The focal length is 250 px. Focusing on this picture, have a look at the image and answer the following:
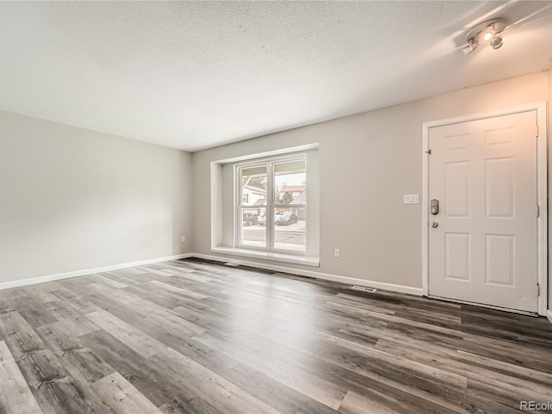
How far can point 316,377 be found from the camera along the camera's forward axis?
65.4 inches

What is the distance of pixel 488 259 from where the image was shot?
113 inches

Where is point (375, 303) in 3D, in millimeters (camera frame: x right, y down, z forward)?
(1170, 1139, 2962)

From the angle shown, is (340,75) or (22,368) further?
(340,75)

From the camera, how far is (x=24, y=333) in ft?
7.31

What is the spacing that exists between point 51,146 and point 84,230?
146cm

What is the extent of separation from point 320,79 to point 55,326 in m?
3.67

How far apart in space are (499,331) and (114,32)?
4199 mm

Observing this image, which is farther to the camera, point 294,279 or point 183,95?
point 294,279

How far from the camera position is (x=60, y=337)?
2.16 meters

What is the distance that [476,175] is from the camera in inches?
116

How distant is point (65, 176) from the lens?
13.5 ft

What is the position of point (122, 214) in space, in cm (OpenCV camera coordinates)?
(-300, 14, 483)

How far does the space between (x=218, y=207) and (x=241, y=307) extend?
3.42m

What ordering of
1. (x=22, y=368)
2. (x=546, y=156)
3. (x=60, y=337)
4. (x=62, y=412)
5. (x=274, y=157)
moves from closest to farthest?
(x=62, y=412) → (x=22, y=368) → (x=60, y=337) → (x=546, y=156) → (x=274, y=157)

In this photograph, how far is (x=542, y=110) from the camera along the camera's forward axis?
2607 millimetres

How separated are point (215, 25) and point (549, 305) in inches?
160

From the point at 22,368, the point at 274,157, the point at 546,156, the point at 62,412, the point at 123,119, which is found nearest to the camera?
the point at 62,412

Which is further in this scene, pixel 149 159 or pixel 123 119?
pixel 149 159

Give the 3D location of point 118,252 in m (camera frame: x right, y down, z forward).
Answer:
(-3.05, 0.87, 4.75)

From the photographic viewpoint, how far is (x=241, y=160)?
5.56 m

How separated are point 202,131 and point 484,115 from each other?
4.05 meters

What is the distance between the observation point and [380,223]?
3.54 m
